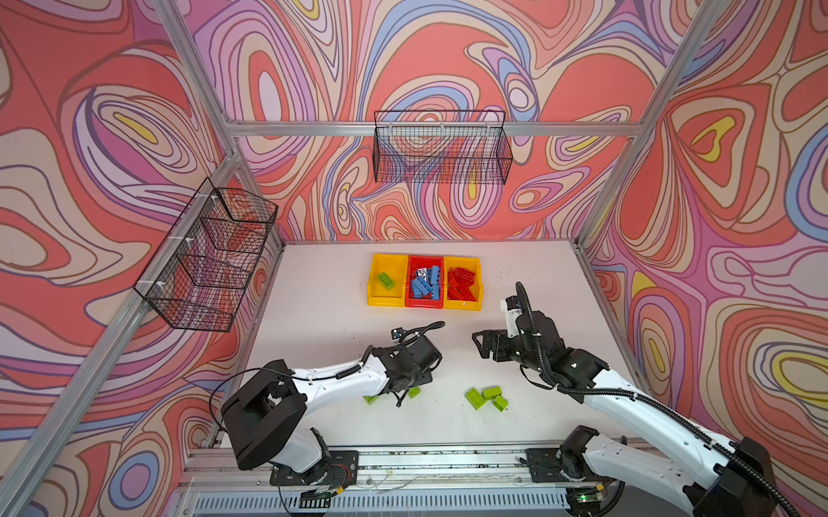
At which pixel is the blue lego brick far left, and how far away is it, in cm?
(420, 286), 103.8 cm
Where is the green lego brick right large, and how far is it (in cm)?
(473, 396), 84.6 cm
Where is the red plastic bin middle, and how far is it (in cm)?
(414, 262), 106.9 cm
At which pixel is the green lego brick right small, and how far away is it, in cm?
(487, 393), 84.2 cm
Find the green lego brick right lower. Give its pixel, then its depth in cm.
(500, 402), 82.5 cm
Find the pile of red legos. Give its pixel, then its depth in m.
(460, 280), 1.087 m
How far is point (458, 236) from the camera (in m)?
1.282
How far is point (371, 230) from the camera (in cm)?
124.7
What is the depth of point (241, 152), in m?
0.982
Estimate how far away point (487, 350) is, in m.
0.713
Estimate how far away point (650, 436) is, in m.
0.473
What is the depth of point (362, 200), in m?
1.151
